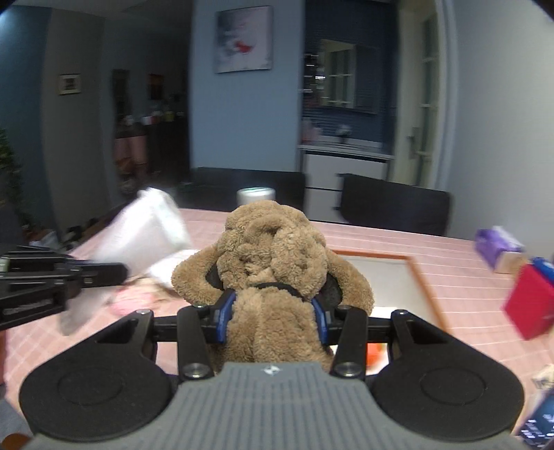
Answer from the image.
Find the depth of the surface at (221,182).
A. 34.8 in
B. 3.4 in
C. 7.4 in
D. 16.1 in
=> A. 34.8 in
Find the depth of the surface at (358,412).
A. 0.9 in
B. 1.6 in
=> B. 1.6 in
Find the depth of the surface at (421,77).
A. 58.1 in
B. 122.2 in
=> A. 58.1 in
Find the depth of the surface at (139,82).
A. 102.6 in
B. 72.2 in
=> A. 102.6 in
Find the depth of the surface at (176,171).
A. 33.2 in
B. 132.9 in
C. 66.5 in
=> B. 132.9 in
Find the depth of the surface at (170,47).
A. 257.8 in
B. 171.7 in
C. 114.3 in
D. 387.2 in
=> C. 114.3 in
